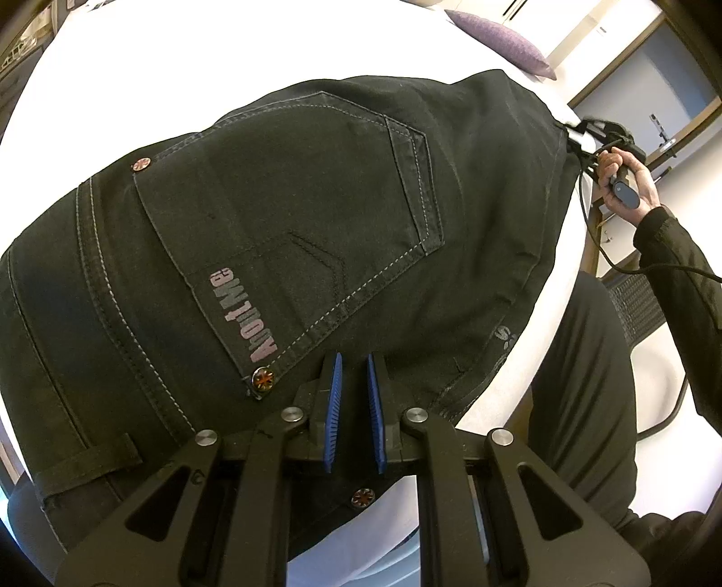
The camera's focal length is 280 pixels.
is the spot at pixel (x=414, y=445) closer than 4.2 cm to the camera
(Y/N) N.
